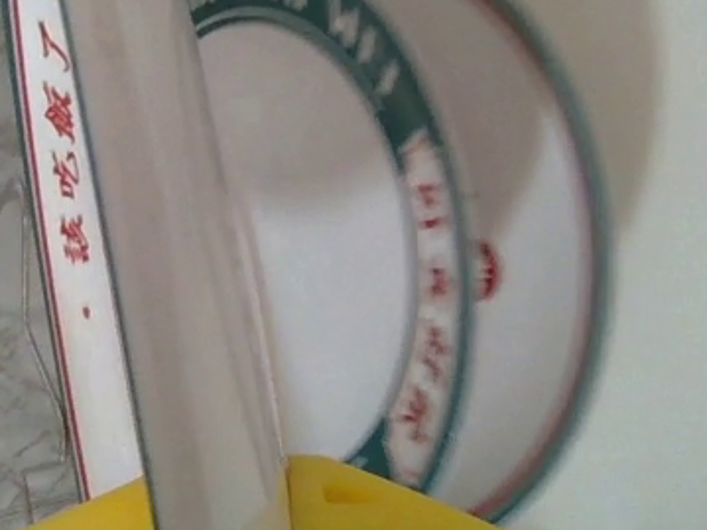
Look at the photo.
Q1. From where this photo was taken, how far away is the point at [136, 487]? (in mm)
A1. 82 mm

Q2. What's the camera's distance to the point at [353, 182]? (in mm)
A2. 189 mm

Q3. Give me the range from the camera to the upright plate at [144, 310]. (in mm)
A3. 56 mm

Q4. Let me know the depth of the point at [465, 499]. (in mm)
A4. 206 mm

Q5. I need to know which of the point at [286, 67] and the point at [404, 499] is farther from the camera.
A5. the point at [286, 67]

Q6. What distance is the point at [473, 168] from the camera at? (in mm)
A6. 198 mm

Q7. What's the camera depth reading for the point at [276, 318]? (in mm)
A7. 219 mm

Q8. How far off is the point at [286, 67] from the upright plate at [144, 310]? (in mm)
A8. 154 mm

